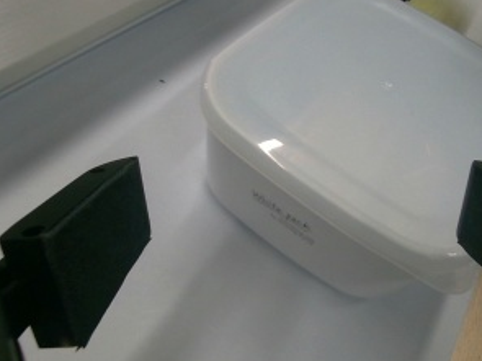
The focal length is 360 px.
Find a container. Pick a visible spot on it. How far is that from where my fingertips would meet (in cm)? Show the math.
Where the fingertips would meet: at (311, 189), depth ~ 11.2 cm
Container: at (304, 167), depth ~ 11.2 cm
Ahead = object depth - fingertip depth = 11.2 - 11.2 = 0.0 cm
Right of the fingertips ~ -0.2 cm
Down from the fingertips ~ -0.7 cm
Straight-line distance = sqrt(ahead**2 + right**2 + down**2) = sqrt(0.0**2 + (-0.2)**2 + (-0.7)**2) = 0.7 cm
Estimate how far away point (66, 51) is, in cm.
18.6
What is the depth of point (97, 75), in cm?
19.2
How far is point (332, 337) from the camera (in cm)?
14.7
